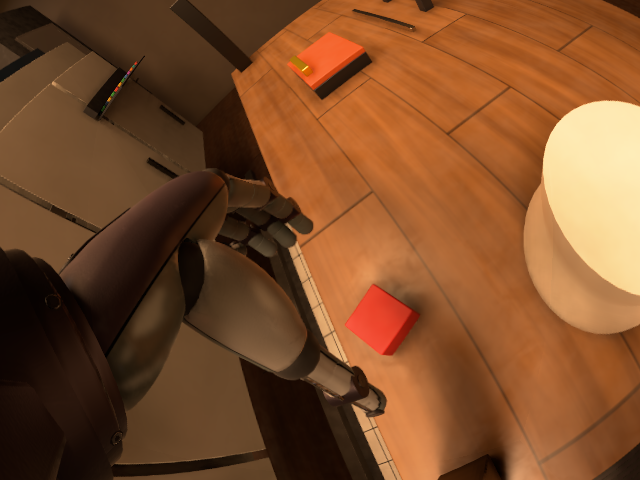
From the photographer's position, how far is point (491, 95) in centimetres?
30.9

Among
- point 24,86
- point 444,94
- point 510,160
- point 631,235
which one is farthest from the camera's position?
point 24,86

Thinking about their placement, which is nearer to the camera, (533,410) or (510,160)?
(533,410)

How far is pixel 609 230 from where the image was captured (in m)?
0.113

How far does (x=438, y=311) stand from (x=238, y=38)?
3497 millimetres

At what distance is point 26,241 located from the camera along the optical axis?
16.24 inches

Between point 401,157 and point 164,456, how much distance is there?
671 mm

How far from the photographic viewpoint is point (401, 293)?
289 mm

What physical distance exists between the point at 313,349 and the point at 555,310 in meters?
0.220

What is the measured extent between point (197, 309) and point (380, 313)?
211 mm

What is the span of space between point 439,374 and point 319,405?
3.561 feet

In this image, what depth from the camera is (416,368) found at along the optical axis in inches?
9.87

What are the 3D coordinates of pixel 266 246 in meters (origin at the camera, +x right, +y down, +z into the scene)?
(-0.041, 0.005, 0.222)

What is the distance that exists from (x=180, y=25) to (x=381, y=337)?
3.489m

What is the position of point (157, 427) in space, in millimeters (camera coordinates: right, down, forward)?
(-329, 379, 452)

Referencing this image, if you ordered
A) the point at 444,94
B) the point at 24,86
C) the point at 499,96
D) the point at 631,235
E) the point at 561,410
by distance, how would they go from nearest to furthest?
the point at 631,235 < the point at 561,410 < the point at 499,96 < the point at 444,94 < the point at 24,86

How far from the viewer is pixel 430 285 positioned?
0.275 metres

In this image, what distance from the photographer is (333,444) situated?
3.382 feet

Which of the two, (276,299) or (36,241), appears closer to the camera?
(276,299)

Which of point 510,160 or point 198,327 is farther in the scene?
point 510,160

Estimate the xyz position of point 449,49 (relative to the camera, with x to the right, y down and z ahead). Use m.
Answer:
(0.209, -0.307, 0.378)

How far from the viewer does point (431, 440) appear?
21.3 cm

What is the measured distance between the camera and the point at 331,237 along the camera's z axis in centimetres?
36.7
